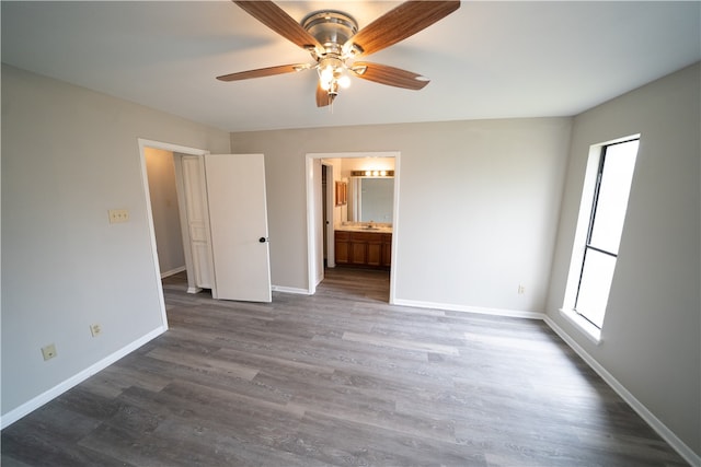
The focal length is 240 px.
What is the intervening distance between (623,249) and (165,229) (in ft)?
19.9

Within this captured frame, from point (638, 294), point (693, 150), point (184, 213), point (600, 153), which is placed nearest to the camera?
point (693, 150)

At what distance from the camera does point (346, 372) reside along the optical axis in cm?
209

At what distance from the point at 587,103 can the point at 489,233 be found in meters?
1.46

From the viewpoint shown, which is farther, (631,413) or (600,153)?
(600,153)

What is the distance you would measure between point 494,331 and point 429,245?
3.88ft

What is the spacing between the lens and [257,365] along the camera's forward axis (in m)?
2.16

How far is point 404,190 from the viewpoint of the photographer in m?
3.04

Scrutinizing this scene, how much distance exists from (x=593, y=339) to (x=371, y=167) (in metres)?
3.99

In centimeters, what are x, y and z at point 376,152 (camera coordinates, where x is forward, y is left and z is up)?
(304, -32, 102)

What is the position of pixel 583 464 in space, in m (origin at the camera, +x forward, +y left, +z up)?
(1.39, -1.35, -1.34)

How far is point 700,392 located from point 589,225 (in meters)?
1.50

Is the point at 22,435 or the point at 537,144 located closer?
the point at 22,435

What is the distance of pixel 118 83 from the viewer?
186 cm

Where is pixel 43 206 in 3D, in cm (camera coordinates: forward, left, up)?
(173, 220, 20)

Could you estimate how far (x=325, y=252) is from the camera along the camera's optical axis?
16.1 ft

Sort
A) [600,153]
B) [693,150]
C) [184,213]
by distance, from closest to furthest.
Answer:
[693,150], [600,153], [184,213]

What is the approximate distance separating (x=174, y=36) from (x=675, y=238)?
324 centimetres

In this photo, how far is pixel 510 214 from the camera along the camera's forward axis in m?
2.81

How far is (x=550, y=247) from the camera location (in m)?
2.80

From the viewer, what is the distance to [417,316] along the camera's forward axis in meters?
3.01

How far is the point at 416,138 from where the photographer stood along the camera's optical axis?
2910mm
